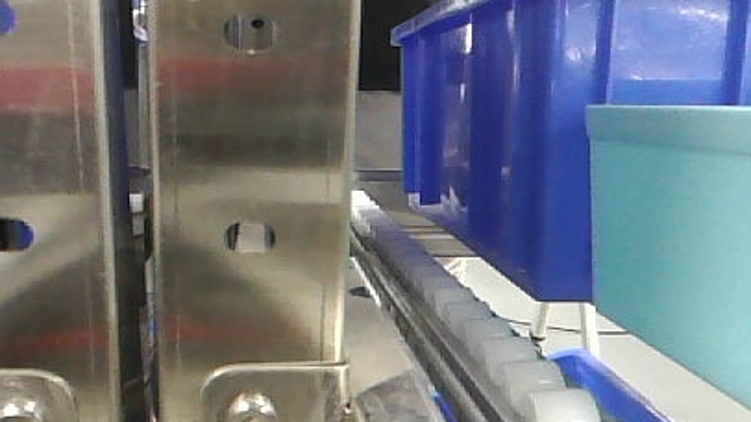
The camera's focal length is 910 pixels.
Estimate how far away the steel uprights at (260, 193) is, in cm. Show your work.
Actual size ≈ 4.9 cm
Endpoints: (152, 193), (348, 193)
Size in the image = 348 - 152 = 196 px
Distance from the camera = focal length * actual size / size in the image = 910 * 4.9 / 196 = 22.8 cm
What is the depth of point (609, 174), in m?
0.43
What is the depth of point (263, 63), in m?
0.21
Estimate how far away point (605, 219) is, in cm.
44.3
